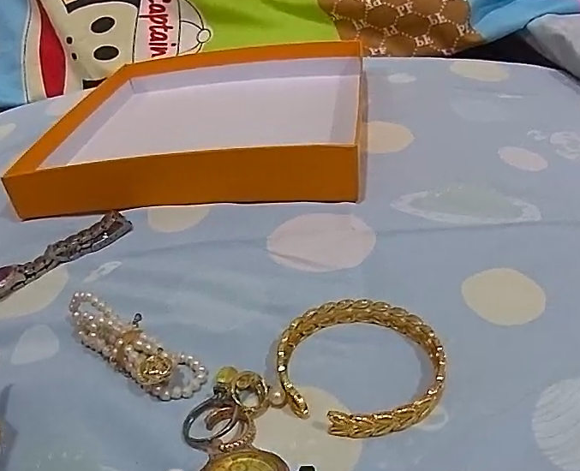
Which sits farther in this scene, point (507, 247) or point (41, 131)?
point (41, 131)

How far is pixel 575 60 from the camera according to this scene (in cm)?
39.8

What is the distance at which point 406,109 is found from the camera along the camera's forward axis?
1.186 feet

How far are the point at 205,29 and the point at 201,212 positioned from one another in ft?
1.18

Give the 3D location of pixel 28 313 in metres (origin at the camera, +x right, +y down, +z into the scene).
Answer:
(-0.123, 0.033, 0.229)

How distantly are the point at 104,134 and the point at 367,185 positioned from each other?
0.728 feet

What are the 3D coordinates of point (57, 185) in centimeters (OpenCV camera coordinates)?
(-13.1, -3.3, 28.6)

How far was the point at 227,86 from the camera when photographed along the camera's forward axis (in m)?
0.43

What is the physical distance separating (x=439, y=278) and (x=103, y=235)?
0.549 ft

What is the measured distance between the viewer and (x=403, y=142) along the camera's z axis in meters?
0.32

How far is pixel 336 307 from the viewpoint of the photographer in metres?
0.20

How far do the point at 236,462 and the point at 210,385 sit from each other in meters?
0.07

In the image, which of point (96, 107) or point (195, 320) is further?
point (96, 107)

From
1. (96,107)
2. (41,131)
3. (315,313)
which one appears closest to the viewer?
(315,313)

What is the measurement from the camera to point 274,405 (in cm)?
17.1

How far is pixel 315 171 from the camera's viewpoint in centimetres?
26.2

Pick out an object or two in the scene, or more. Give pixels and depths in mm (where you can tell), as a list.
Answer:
- empty orange box (206,139)
- gold bangle (364,370)
- pearl strand (137,357)
- silver watch (56,259): 258 mm

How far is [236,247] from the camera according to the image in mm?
246
